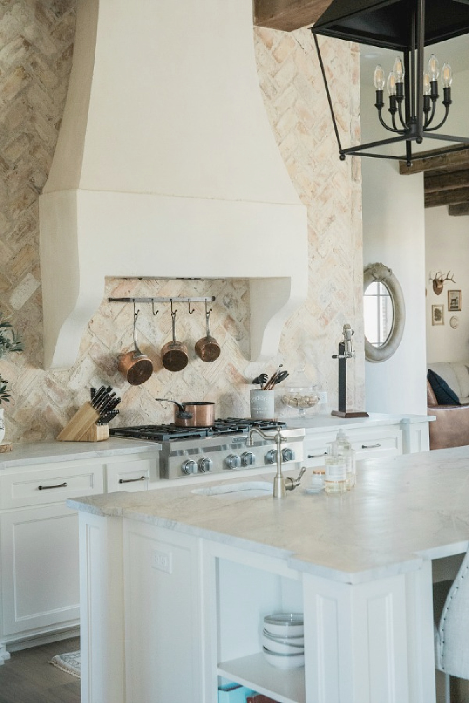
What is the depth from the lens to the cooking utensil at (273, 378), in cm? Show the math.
Edges: (283, 366), (263, 390)
Physical span across the view ≈ 20.7 cm
Span in pixels = √((283 - 263)² + (390 - 366)²) = 31 px
Focal length ≈ 870 px
Distance from the camera = focal length × physical span / span in pixels = 870 × 20.7 / 31 = 580.9 cm
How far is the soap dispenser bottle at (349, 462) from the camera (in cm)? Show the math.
Edges: (339, 429), (353, 487)
Physical span across the view ≈ 21.1 cm
Span in pixels = √((353 - 339)² + (487 - 429)²) = 60 px
Distance from the camera = focal length × physical span / span in pixels = 870 × 21.1 / 60 = 305.9 cm
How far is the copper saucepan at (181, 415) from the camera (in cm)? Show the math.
Edges: (156, 400), (214, 405)
Physical span across the view ≈ 35.6 cm
Span in pixels = √((214 - 156)² + (405 - 400)²) = 58 px
Distance from the camera = focal length × physical span / span in pixels = 870 × 35.6 / 58 = 534.0 cm
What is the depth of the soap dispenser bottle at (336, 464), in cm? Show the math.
Edges: (335, 442), (335, 493)
Physical span across the view ≈ 17.9 cm
Span in pixels = 493 - 442 = 51 px
Distance from the camera = focal length × physical span / span in pixels = 870 × 17.9 / 51 = 305.4 cm
